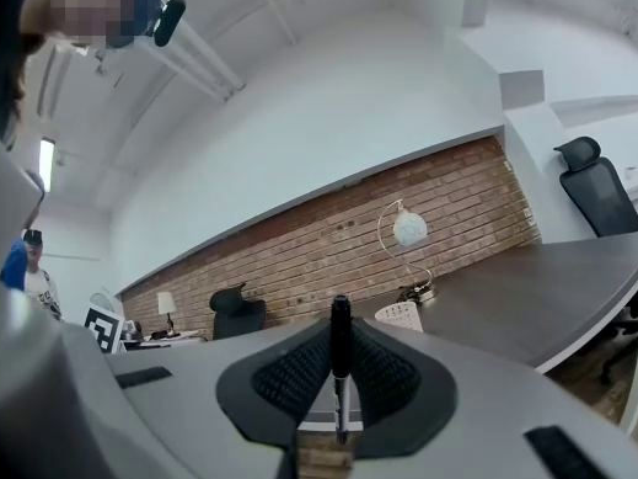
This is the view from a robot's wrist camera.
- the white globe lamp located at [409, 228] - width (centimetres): 13
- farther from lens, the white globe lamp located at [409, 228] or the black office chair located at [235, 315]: black office chair
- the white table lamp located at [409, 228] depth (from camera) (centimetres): 67
